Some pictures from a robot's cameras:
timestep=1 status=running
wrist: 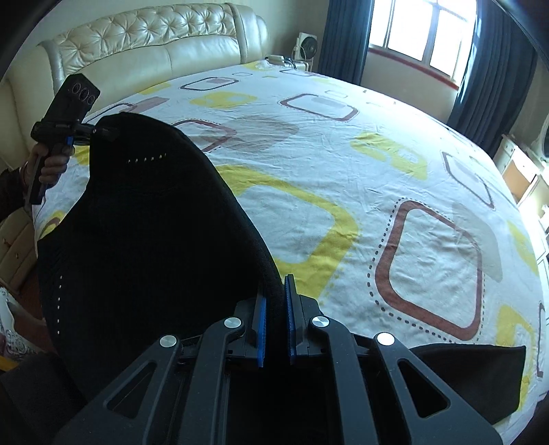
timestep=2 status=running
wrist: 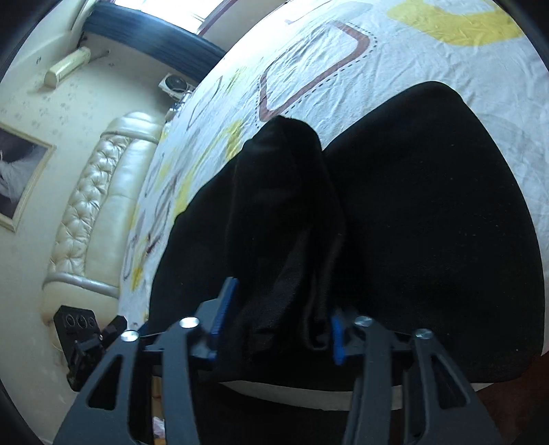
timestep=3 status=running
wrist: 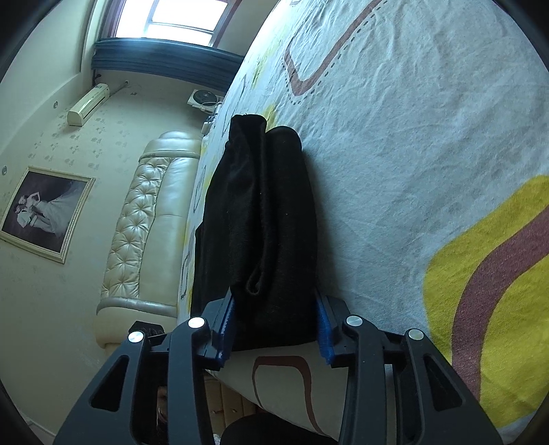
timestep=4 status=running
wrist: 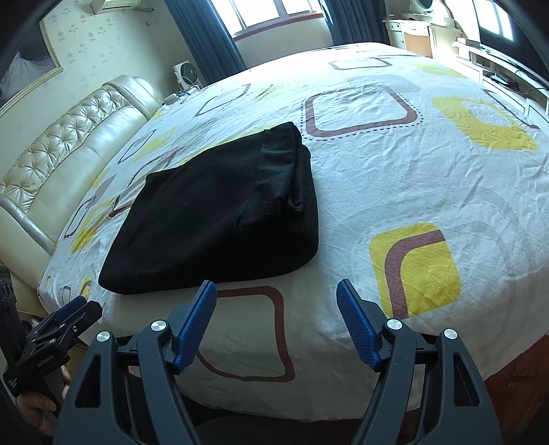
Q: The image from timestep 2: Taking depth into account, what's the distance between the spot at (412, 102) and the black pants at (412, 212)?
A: 8.3 cm
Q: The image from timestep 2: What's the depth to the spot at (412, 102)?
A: 10.4 cm
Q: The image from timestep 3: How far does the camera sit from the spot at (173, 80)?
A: 210.6 cm
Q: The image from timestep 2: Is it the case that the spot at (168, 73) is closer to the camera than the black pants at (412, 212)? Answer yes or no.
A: no
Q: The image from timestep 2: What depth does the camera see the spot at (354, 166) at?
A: 12.6 cm
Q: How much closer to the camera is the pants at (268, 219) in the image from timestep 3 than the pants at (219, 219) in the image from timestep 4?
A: 7.9 cm
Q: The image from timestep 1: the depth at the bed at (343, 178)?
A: 33.5 cm
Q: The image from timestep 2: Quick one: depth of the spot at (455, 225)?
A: 7.9 cm
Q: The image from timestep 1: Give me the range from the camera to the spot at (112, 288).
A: 17.0 cm
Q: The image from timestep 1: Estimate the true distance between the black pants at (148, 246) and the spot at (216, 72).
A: 117.0 cm
